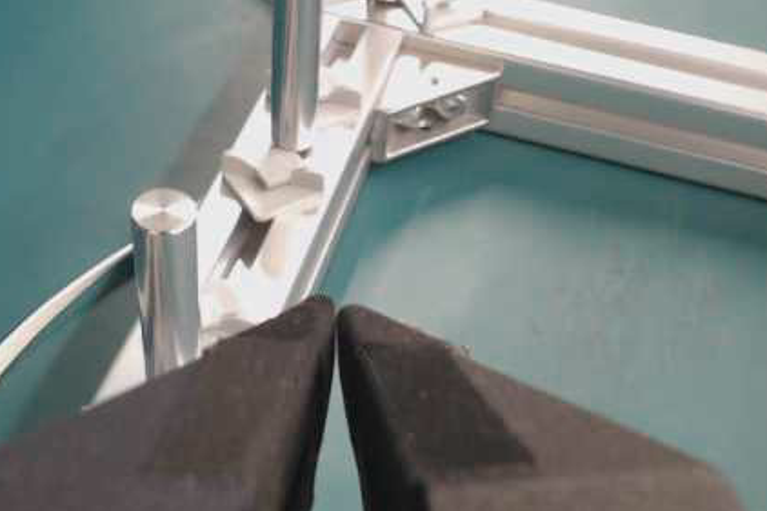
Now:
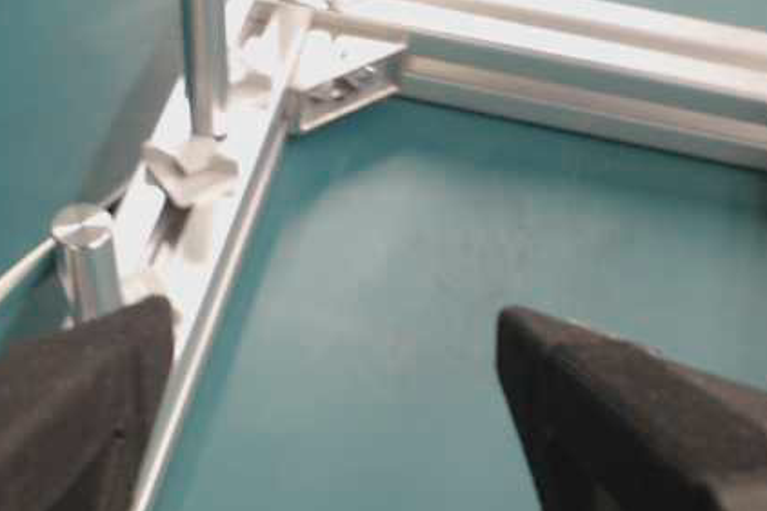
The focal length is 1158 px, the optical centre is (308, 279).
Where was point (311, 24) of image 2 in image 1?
[400, 48]
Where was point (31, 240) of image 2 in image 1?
[97, 254]
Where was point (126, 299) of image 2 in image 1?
[200, 309]
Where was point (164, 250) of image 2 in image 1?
[238, 265]
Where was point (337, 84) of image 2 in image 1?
[424, 112]
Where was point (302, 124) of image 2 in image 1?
[387, 151]
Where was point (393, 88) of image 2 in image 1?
[481, 121]
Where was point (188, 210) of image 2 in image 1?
[266, 224]
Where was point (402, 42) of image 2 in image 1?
[492, 71]
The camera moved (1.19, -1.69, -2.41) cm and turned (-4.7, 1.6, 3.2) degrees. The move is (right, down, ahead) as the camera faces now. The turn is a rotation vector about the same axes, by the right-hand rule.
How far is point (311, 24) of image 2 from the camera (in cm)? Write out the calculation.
Same point in image 1: (400, 48)
Lens distortion: small
With the camera's turn undone = (400, 48) rotated by (4.7, -1.6, -3.2) degrees = (353, -56)
Parallax in y = -56 - 24 = -80 px
Pixels from centre = -56 - 279 = -335 px
Depth = (focal length * move down - pixels from centre * move ahead) / parallax = (1158 * (-1.69) - (-335) * (-2.41)) / (-80) = (-1957.02 - 807.35) / (-80) = -2764.37 / (-80) = 34.6 cm
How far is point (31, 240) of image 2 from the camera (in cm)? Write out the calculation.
Same point in image 1: (97, 254)
Lens distortion: small
With the camera's turn undone = (97, 254) rotated by (4.7, -1.6, -3.2) degrees = (59, 171)
Parallax in y = 171 - 240 = -69 px
Pixels from centre = 171 - 279 = -108 px
Depth = (focal length * move down - pixels from centre * move ahead) / parallax = (1158 * (-1.69) - (-108) * (-2.41)) / (-69) = (-1957.02 - 260.28) / (-69) = -2217.3 / (-69) = 32.1 cm
